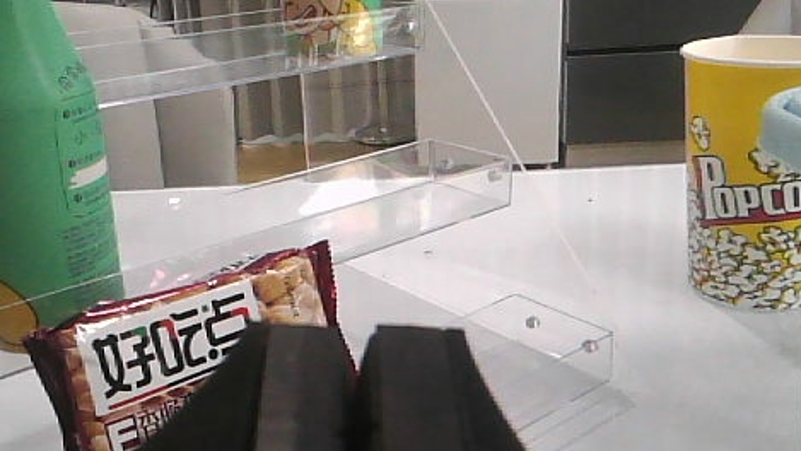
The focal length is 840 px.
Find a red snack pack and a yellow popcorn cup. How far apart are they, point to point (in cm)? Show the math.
Red snack pack: pixel (118, 368), depth: about 33.9 cm
Yellow popcorn cup: pixel (743, 193), depth: about 56.0 cm
Difference in the image plane: about 36.0 cm
Depth difference = 56.0 - 33.9 = 22.1 cm
Distance = sqrt(difference in the image plane^2 + depth difference^2) = sqrt(36.0^2 + 22.1^2) = 42.2 cm
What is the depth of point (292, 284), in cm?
38.9
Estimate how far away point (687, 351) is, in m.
0.540
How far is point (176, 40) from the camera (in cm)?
46.0
